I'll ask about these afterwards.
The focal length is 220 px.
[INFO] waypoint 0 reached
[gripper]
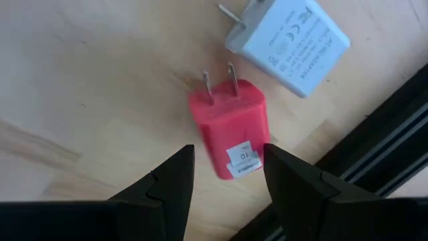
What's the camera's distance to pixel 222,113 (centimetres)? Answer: 9.9
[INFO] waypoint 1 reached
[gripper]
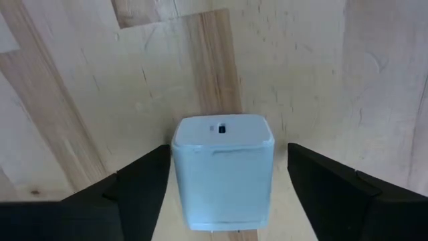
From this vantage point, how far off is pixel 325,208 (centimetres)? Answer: 7.7
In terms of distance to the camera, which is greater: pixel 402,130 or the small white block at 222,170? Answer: pixel 402,130
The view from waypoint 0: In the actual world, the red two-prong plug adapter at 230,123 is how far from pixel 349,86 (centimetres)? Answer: 10.1
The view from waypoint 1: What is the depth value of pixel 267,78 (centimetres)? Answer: 9.5
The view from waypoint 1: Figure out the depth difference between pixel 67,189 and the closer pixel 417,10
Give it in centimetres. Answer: 3.9
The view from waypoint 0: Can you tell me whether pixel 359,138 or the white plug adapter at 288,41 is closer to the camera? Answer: white plug adapter at 288,41
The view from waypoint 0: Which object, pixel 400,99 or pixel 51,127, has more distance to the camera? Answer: pixel 400,99
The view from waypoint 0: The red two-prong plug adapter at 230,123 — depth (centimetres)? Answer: 9.7
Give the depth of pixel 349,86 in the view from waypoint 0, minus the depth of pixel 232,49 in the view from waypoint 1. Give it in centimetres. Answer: 5.6
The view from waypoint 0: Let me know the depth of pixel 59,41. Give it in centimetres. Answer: 9.5
